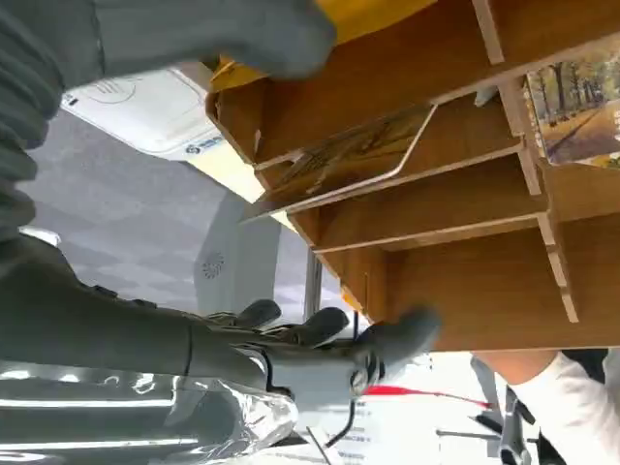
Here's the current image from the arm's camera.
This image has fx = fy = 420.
(1) For this image, determine the depth of pixel [466, 105].
Solution: 15.8 centimetres
(2) How far does pixel [415, 376] lie from the point of view of this shot?
Solution: 523.2 centimetres
(3) Determine whether pixel [561, 186] is positioned at a distance of less than 9 centimetres from the camera. True or false?
Solution: False
(4) Can you tell me whether pixel [604, 177] or pixel [503, 77] is closer to the camera?
Solution: Pixel [503, 77]
(5) Pixel [125, 286]: more than 500 centimetres from the lens or not? True or false?
Solution: False
(6) Estimate how far pixel [503, 77] lies from pixel [604, 177] in the physical scene.
Solution: 11.0 centimetres
